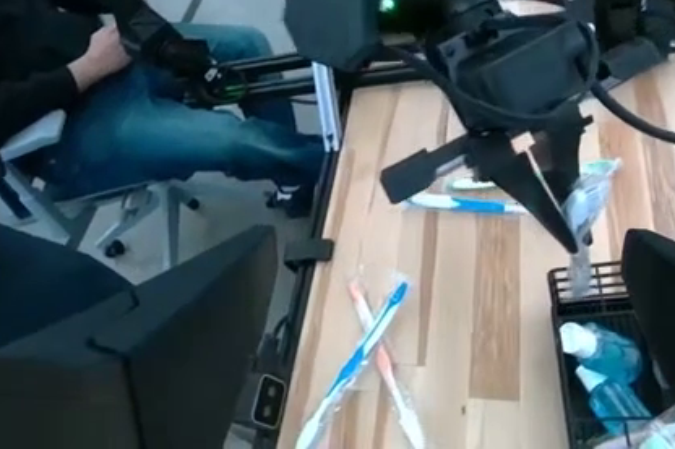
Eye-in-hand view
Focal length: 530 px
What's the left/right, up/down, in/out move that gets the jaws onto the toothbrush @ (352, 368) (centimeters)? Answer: You'd move 5.8 cm left, 31.5 cm down and 31.2 cm forward.
